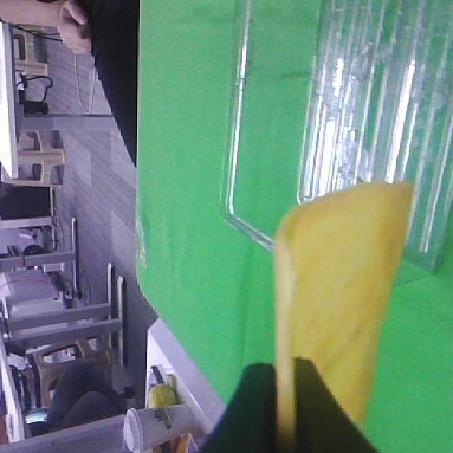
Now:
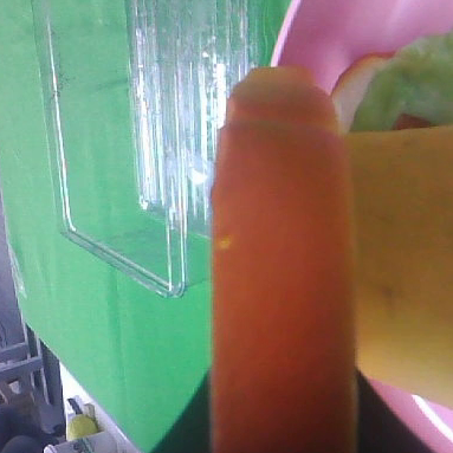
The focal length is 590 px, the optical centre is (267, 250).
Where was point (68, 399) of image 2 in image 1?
[151, 366]
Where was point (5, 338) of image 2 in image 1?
[89, 297]
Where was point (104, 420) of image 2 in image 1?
[184, 393]
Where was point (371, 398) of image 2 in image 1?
on the gripper
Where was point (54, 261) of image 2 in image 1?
[186, 239]
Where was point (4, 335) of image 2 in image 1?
[88, 293]
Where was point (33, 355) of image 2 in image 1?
[114, 317]
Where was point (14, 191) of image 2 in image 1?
[153, 165]
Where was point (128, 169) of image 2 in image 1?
[291, 162]
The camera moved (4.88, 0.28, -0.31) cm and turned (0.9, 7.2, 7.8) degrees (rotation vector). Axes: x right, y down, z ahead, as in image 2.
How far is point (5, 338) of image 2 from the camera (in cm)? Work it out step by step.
In image 1: (89, 297)
Lens distortion: small
Without the rotation = (89, 297) rotated by (-0.9, -7.2, -7.8) degrees = (14, 339)
Parallax in x = 14 - 5 = 9 px, too small to triangulate
Estimated depth ≈ 383.7 cm
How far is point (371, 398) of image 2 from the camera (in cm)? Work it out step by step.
In image 1: it moves with the camera, so can't triangulate
Estimated depth ≈ 9.9 cm
